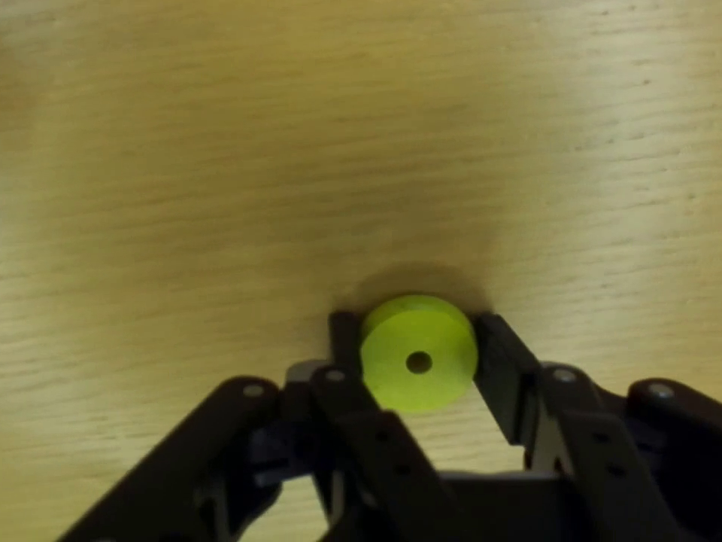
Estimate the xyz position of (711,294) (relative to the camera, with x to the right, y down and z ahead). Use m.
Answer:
(0.108, 0.007, 0.179)

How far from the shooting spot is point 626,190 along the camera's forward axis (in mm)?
163

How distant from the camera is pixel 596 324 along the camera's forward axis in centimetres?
17.9

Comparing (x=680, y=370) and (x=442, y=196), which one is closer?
(x=442, y=196)

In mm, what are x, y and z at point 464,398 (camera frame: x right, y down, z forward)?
(34, 42, 186)

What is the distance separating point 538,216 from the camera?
0.536 feet

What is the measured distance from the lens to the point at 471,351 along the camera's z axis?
16.4 centimetres

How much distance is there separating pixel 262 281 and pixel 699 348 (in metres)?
0.14

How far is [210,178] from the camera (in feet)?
0.49

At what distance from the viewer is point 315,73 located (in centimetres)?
14.3

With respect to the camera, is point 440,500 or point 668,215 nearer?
point 440,500

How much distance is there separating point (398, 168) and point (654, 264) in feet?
0.28

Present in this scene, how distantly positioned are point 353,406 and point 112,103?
0.326 ft

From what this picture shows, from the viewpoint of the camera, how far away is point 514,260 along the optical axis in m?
0.17

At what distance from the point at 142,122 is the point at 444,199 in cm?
8.5

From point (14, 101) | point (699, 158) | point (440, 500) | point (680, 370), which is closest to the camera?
point (440, 500)

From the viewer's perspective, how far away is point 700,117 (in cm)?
15.7

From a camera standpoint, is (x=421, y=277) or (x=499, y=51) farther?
(x=421, y=277)

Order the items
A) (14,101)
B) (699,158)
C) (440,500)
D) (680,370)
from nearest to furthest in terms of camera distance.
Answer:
1. (440,500)
2. (14,101)
3. (699,158)
4. (680,370)

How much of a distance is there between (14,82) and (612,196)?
0.17 m

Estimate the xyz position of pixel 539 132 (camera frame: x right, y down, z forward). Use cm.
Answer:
(4.8, -3.8, 15.4)

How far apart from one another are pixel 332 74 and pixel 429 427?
11.7cm

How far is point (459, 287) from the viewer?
0.17m
